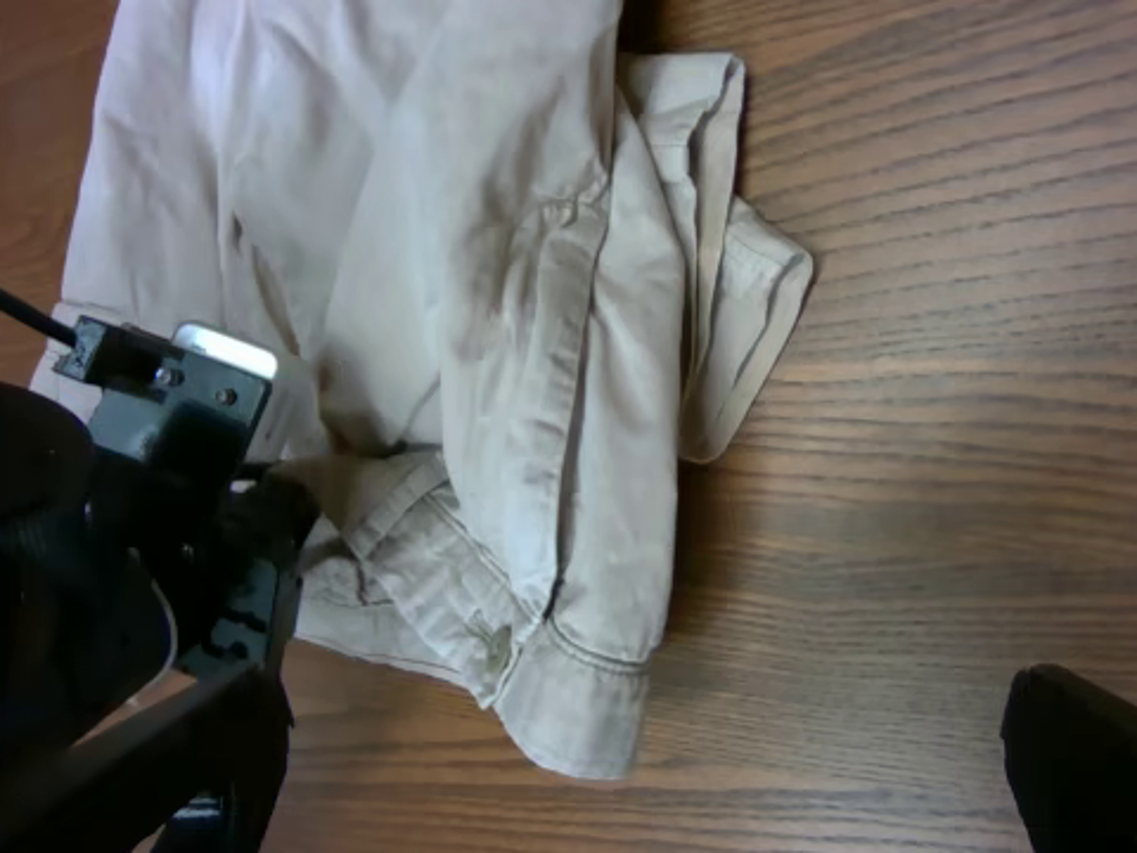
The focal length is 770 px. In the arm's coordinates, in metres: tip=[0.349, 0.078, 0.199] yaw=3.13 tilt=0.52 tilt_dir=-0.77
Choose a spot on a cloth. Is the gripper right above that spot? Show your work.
Cloth: pixel (396, 190)
Going straight down, the gripper lands at: (861, 476)
Offset right in the image ~ -0.186 m
Offset up in the image ~ 0.114 m
Image right, in the arm's axes = (cos(yaw), sin(yaw)) = (cos(3.13), sin(3.13)) = (-1.000, 0.012)
Image up, in the arm's axes = (-sin(yaw), cos(yaw)) = (-0.012, -1.000)
Move = offset right * image right + offset up * image up = -0.186 * (-1.000, 0.012) + 0.114 * (-0.012, -1.000) = (0.185, -0.116) m
Goal = tip + move = (0.349, 0.078) + (0.185, -0.116) = (0.534, -0.038) m
Distance to move = sqrt(0.185**2 + (-0.116)**2) = 0.218 m
Lined up (within 0.02 m)? 0.218 >= 0.02, so no
